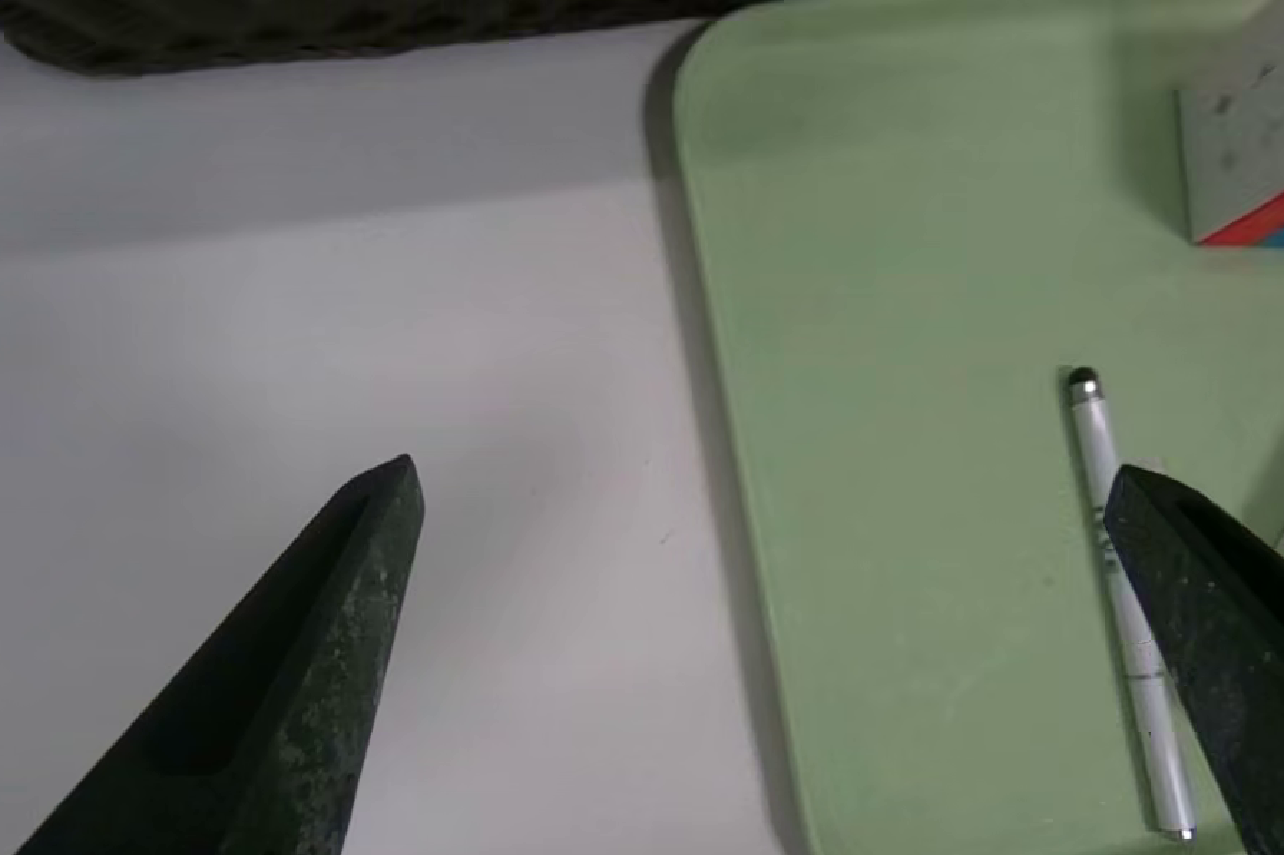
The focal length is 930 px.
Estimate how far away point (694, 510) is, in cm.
26.7
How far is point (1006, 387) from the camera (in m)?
0.280
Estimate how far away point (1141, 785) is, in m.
0.270
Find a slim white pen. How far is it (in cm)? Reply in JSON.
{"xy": [1172, 809], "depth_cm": 26.3}
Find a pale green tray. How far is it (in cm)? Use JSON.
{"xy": [930, 136], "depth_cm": 28.7}
